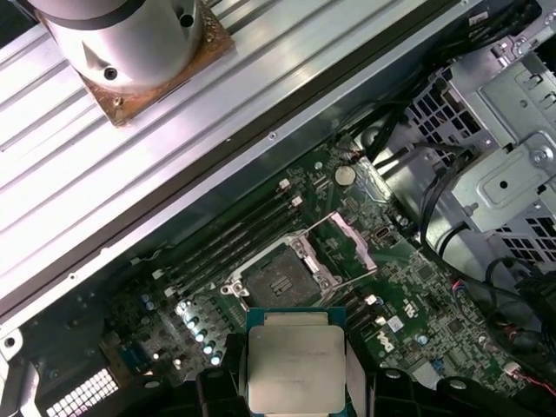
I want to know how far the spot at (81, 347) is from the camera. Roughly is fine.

26 centimetres

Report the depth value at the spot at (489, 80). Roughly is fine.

26 centimetres

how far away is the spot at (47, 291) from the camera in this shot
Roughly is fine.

19 centimetres

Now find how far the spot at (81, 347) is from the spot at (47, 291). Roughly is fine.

9 centimetres

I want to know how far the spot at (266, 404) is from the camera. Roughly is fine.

15 centimetres

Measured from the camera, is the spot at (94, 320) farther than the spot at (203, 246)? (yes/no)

No

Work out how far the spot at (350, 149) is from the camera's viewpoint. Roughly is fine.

34 centimetres

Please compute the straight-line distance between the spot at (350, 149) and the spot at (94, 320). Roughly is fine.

28 centimetres

